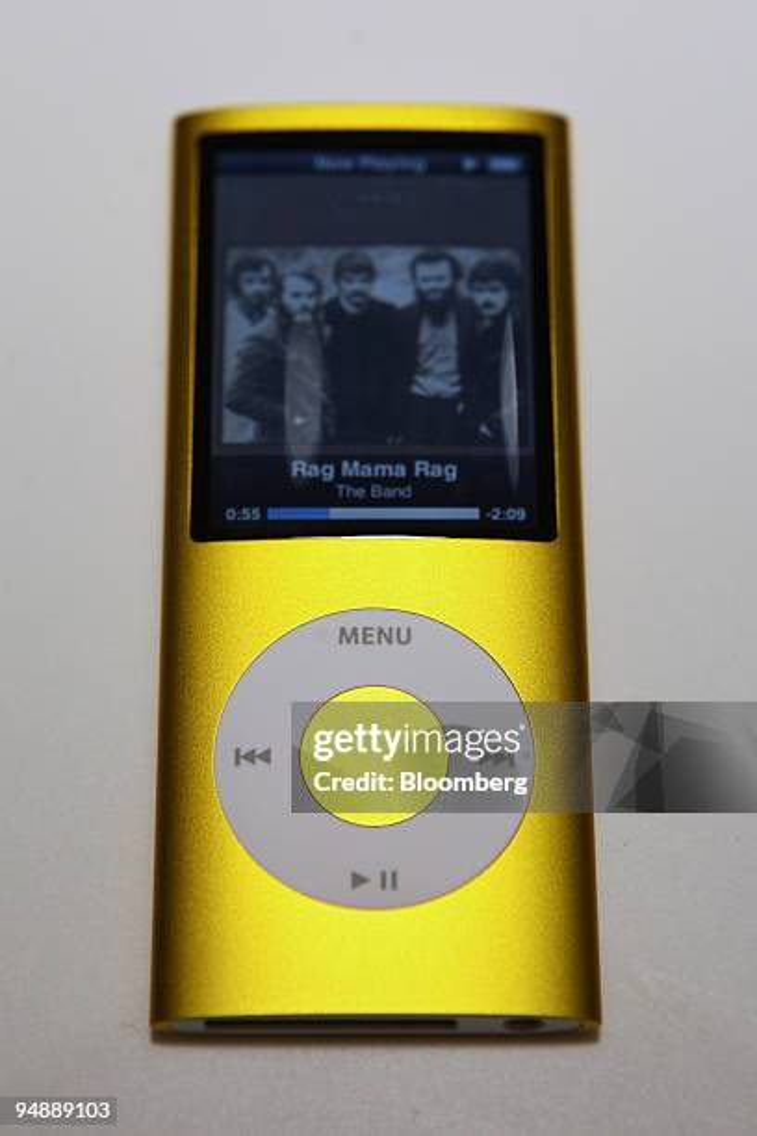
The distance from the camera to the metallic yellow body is 184 mm.
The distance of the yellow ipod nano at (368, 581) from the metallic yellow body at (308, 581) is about 6 mm.
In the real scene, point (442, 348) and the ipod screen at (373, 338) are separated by 7 mm, point to point.
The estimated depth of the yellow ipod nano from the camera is 184 mm.
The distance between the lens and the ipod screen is 190 mm.
